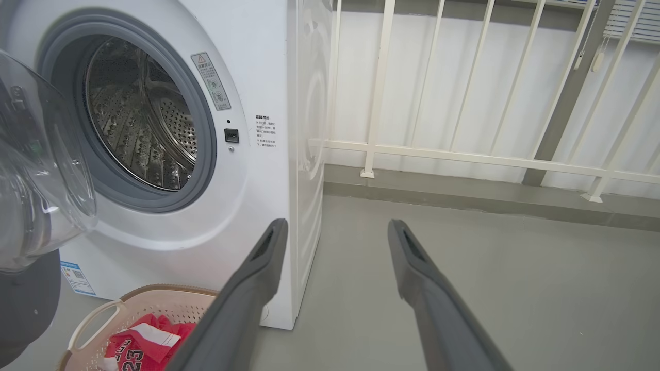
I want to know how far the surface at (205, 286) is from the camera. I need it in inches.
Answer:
22.0
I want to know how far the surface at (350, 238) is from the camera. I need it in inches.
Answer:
39.2
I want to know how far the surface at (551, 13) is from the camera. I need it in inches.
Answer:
41.5
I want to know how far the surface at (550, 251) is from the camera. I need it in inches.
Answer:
38.1
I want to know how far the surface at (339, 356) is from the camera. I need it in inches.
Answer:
22.5
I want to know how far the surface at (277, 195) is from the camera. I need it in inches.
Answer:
16.9
